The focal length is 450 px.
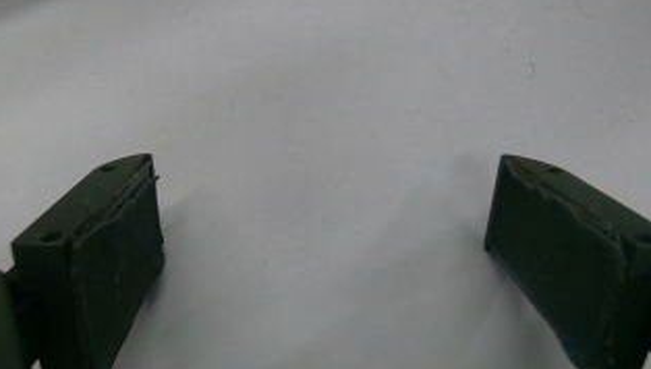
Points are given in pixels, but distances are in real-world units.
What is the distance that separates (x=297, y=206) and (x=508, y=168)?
1.88 inches

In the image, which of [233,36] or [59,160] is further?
[233,36]

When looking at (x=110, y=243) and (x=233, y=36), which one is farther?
(x=233, y=36)

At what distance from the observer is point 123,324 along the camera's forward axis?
7.4cm

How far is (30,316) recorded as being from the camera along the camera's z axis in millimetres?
58

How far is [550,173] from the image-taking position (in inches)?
3.55

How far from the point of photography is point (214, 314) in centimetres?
9.7

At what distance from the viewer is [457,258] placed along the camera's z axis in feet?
0.350

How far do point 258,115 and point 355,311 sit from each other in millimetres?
57

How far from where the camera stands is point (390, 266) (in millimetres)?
105

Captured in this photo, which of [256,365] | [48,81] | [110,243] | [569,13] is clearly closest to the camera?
[110,243]

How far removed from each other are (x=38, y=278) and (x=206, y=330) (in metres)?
0.043

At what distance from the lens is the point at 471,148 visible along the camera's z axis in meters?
0.120

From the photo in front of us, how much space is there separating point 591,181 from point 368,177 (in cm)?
5.7

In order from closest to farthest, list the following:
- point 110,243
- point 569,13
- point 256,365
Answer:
point 110,243, point 256,365, point 569,13

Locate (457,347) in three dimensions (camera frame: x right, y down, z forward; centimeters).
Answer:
(2.8, 3.5, 9.8)

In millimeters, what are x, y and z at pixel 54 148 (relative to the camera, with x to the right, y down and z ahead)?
(-70, -9, 112)

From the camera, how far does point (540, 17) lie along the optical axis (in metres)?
0.144

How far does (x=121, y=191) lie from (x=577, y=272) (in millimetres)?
78

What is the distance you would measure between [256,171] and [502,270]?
0.208 ft

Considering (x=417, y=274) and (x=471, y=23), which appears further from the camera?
(x=471, y=23)

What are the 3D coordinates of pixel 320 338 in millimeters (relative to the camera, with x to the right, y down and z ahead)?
(-1, 33, 96)

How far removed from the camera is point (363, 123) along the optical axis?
4.80 inches
